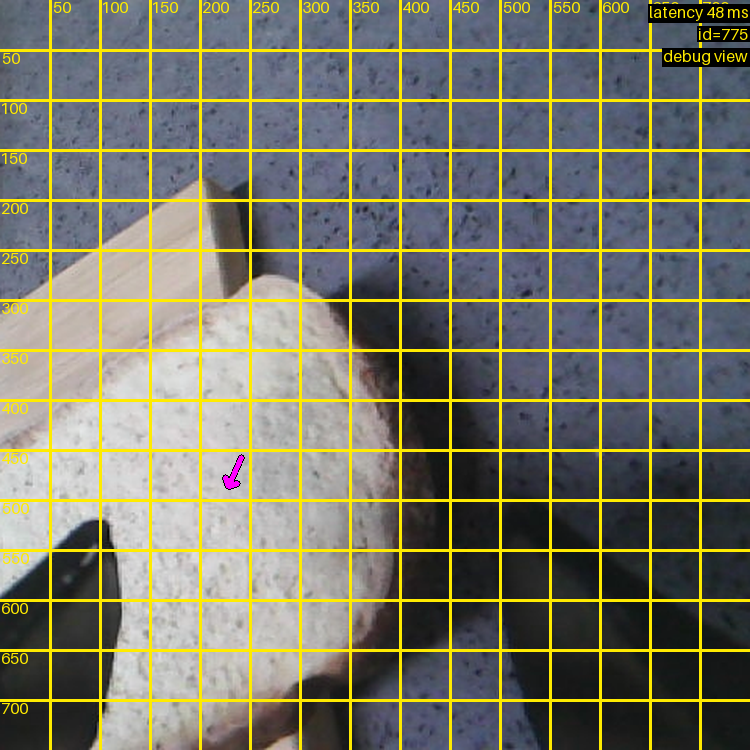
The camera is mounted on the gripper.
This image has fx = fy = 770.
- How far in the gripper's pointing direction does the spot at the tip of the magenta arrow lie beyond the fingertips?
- Around 2.4 in.
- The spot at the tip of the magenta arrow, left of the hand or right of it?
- Left.
